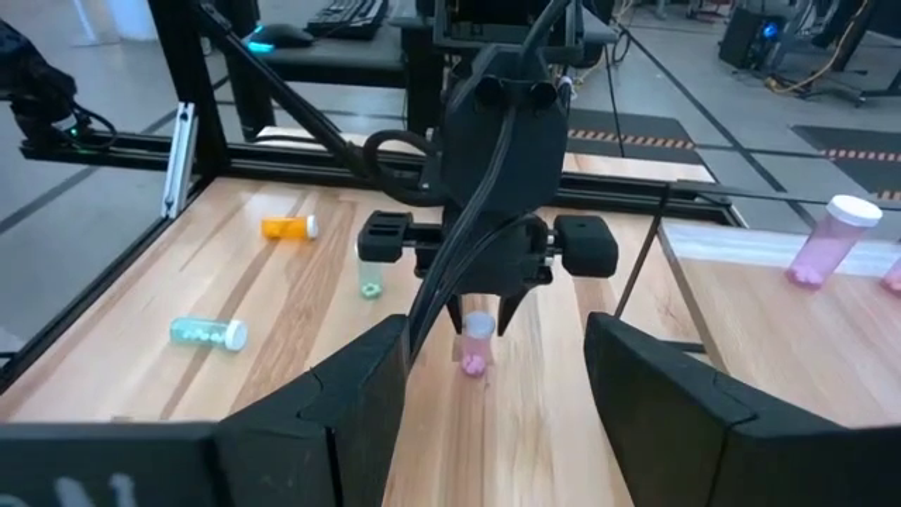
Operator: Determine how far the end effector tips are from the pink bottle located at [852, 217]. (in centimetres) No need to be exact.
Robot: 29
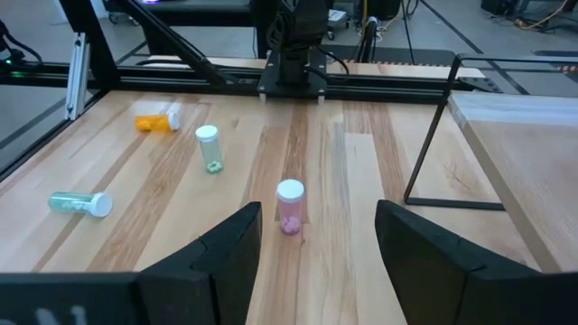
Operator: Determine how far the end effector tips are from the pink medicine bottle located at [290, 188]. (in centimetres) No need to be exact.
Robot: 18
